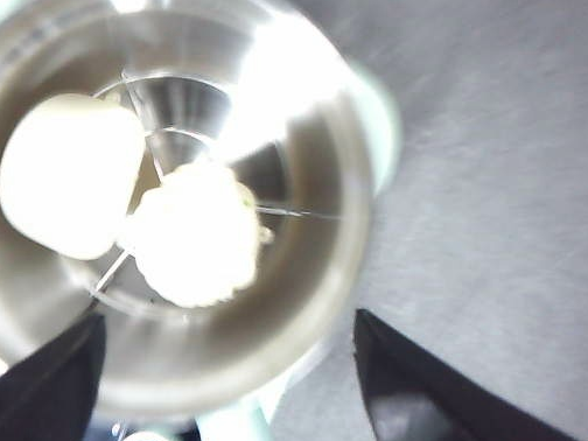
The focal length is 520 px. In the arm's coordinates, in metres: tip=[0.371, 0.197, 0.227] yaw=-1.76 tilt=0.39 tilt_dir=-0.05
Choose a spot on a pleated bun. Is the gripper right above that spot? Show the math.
Pleated bun: pixel (193, 231)
Spot straight below the gripper: (240, 282)
Error right in the image ≈ -0.019 m
Error up in the image ≈ 0.020 m
Image right, in the arm's axes = (cos(yaw), sin(yaw)) = (cos(-1.76), sin(-1.76)) = (-0.188, -0.982)
Image up, in the arm's axes = (-sin(yaw), cos(yaw)) = (0.982, -0.188)
Move = error right × image right + error up × image up = -0.019 × (-0.188, -0.982) + 0.020 × (0.982, -0.188) = (0.023, 0.015) m
New position = tip + move = (0.371, 0.197) + (0.023, 0.015) = (0.394, 0.212) m
Distance to move = √(0.023² + 0.015²) = 0.027 m
Lined up (within 0.02 m)? 0.027 ≥ 0.02, so no
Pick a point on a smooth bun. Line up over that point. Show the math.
Smooth bun: pixel (69, 174)
Spot straight below the gripper: (240, 282)
Error right in the image ≈ -0.062 m
Error up in the image ≈ 0.040 m
Image right, in the arm's axes = (cos(yaw), sin(yaw)) = (cos(-1.76), sin(-1.76)) = (-0.188, -0.982)
Image up, in the arm's axes = (-sin(yaw), cos(yaw)) = (0.982, -0.188)
Move = error right × image right + error up × image up = -0.062 × (-0.188, -0.982) + 0.040 × (0.982, -0.188) = (0.051, 0.053) m
New position = tip + move = (0.371, 0.197) + (0.051, 0.053) = (0.422, 0.250) m
Distance to move = √(0.051² + 0.053²) = 0.074 m
Lined up to begin with (within 0.02 m)? 0.074 ≥ 0.02, so no
